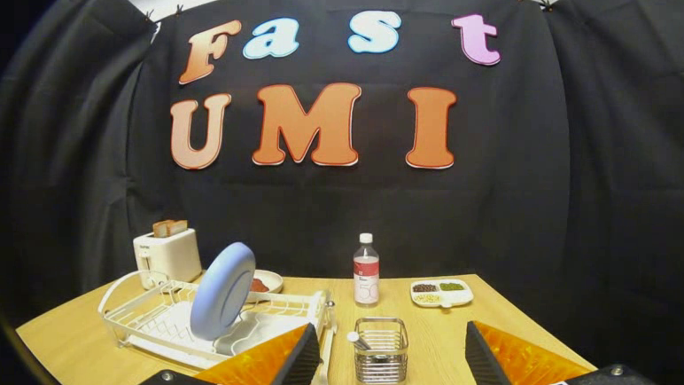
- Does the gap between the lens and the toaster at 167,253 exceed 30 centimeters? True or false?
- true
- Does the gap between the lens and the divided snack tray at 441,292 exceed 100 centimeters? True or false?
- false
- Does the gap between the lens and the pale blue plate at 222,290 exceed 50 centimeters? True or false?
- false
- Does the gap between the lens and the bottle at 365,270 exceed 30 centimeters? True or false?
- true
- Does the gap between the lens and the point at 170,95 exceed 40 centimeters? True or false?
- true
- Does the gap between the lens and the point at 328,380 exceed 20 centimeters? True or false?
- true
